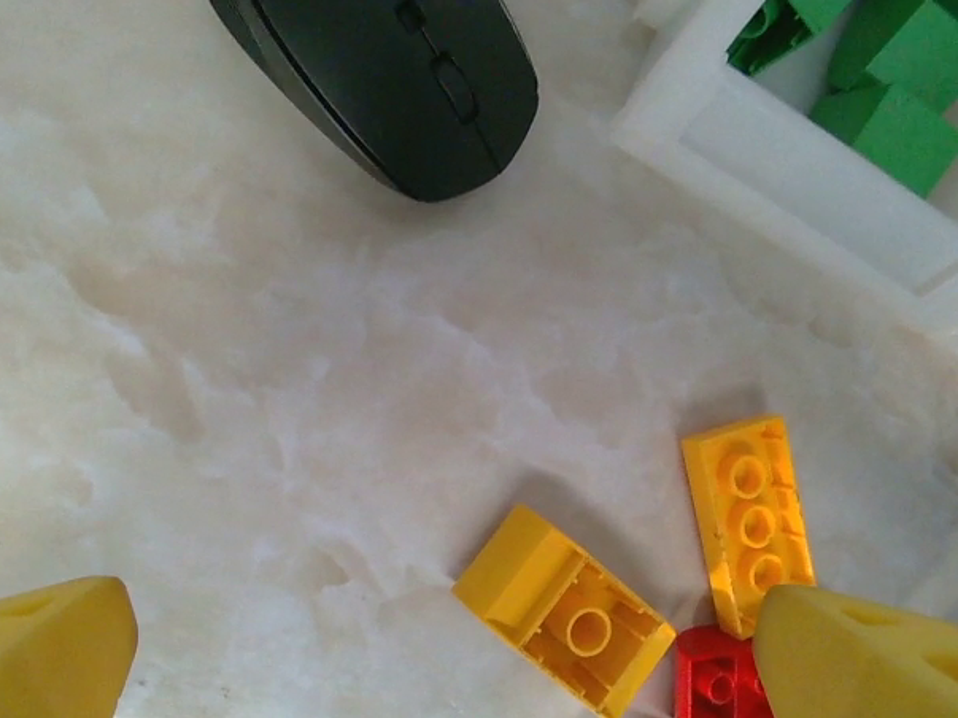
[request] If a robot sorting these two by position mixed up its rule and ordered them right-to-left instead of left-to-right, which comes first, the long yellow-orange brick near x=747, y=515 or the black computer mouse near x=388, y=81?
[reply] the long yellow-orange brick
[request] Would pulling the black computer mouse near x=388, y=81 toward the small red brick near x=718, y=699 mean dragging it to the left in the image?
[reply] no
[request] If the long yellow-orange brick near x=747, y=515 should be pushed toward the upturned yellow brick near x=569, y=621, do the fingers go on its left or right side in the camera image?
[reply] right
[request] If the photo were rotated 180 degrees, would the upturned yellow brick near x=569, y=621 be to the left or right of the small red brick near x=718, y=699?
[reply] right
[request] In standard image coordinates, where y grows downward, which of the long yellow-orange brick near x=747, y=515 or the black computer mouse near x=388, y=81 has the larger y value?
[reply] the long yellow-orange brick
